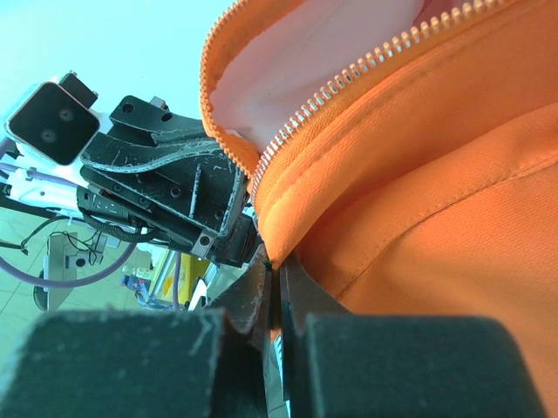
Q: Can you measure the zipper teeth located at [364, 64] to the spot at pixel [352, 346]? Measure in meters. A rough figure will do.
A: Close to 0.10 meters.
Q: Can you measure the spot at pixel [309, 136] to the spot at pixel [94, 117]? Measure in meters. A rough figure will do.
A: Close to 0.19 meters.
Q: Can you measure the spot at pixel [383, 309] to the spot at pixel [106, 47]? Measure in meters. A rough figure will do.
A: Close to 0.70 meters.
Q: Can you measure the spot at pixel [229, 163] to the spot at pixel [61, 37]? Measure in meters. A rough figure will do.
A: Close to 0.66 meters.
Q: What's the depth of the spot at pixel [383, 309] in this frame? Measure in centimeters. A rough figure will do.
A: The spot at pixel [383, 309] sits about 15 centimeters away.
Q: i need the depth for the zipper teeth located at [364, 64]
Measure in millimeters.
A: It's roughly 107 millimeters from the lens.
